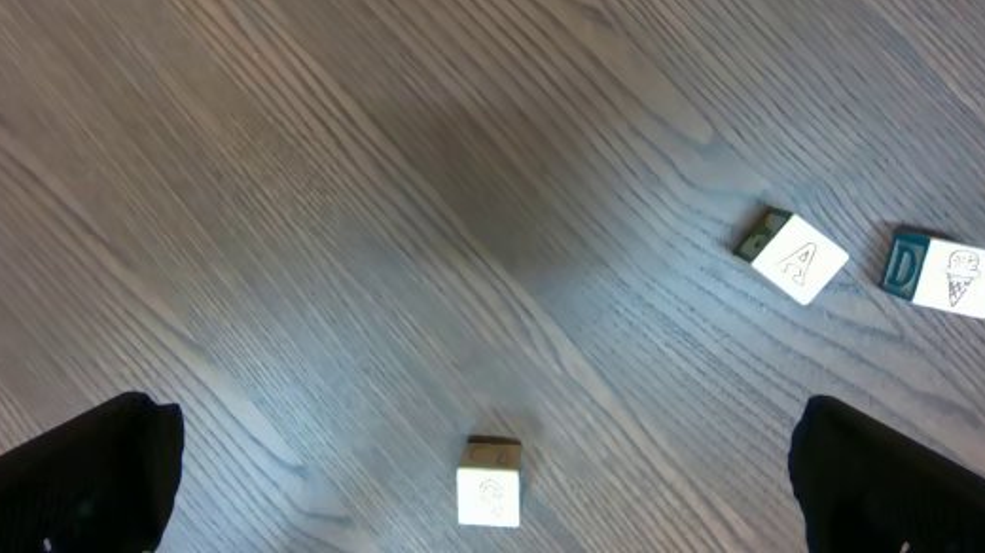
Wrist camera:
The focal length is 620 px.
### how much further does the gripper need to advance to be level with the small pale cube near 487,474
approx. 14.4 centimeters

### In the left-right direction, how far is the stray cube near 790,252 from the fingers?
14.6 centimeters to the right

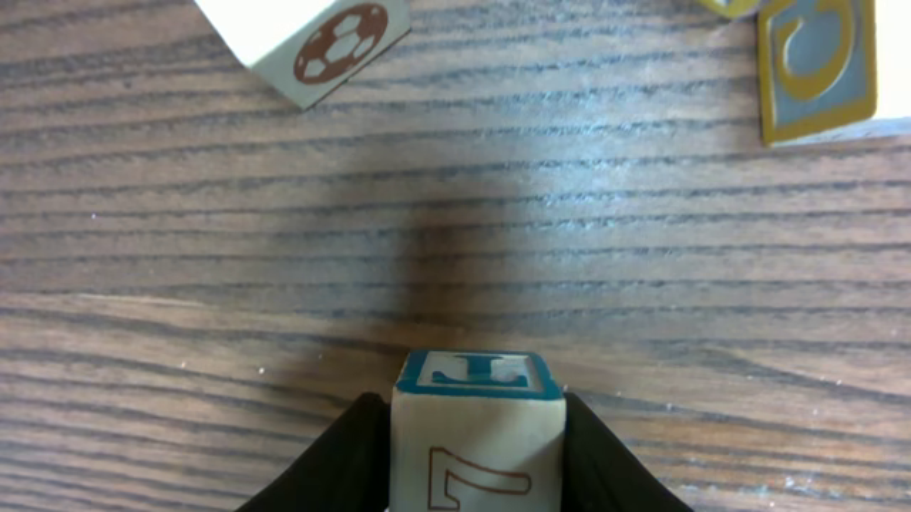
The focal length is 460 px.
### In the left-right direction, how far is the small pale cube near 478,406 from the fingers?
0.5 centimeters to the right

